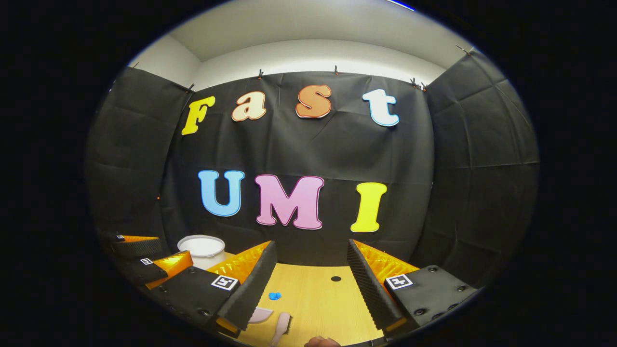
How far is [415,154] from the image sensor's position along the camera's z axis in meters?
0.743

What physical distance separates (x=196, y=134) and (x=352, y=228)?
116.5 cm

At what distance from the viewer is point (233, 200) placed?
2.742 ft

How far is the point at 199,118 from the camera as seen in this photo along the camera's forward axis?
802mm

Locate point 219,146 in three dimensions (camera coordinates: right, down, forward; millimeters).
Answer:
(-500, -281, 814)

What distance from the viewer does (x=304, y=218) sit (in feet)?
2.663

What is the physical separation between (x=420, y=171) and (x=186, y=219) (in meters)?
1.542

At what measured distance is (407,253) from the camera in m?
0.815

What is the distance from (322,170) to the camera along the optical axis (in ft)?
2.567

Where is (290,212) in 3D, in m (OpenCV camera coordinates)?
(-0.069, 0.141, 0.814)

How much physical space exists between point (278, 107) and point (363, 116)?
1.530 feet

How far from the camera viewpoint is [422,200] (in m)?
0.768

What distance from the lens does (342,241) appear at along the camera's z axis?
2.694 feet

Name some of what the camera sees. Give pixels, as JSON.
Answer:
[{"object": "broom", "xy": [281, 326]}]

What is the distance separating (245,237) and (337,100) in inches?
40.68
